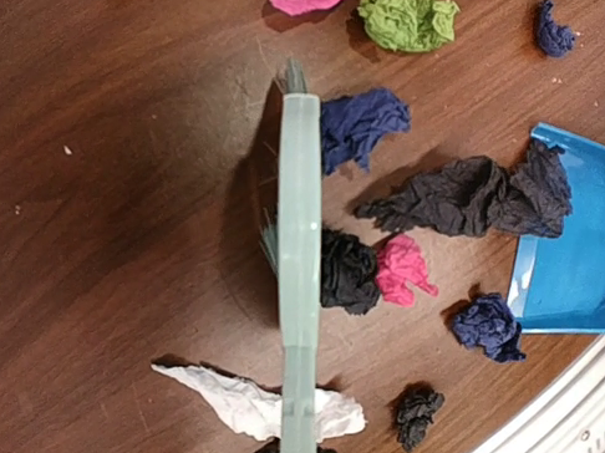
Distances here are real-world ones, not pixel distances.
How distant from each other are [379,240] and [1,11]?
233mm

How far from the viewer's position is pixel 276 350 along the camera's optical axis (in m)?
0.206

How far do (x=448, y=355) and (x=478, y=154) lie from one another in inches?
4.57

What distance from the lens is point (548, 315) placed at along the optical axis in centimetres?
23.6

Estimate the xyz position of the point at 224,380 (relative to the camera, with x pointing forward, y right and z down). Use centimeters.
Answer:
(19.7, -3.9, 7.7)

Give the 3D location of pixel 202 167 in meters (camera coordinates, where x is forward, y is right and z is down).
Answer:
(0.189, -0.046, -0.028)

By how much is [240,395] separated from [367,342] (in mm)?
72

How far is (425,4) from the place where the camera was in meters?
0.183

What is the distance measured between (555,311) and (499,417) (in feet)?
0.265

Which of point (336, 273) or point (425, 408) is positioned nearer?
point (336, 273)

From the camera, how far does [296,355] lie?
10.1 cm

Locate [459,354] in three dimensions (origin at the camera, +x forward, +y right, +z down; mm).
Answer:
(229, 94, 75)

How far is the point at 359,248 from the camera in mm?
200

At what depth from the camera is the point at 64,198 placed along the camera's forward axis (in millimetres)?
177

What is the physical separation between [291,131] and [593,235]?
240 millimetres

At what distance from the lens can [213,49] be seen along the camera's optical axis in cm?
18.4

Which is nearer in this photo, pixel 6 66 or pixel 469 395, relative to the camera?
pixel 6 66

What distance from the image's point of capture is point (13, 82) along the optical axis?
0.165m

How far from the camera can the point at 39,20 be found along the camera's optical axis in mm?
164

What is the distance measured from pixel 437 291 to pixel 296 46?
5.46 inches

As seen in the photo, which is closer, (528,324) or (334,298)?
(334,298)
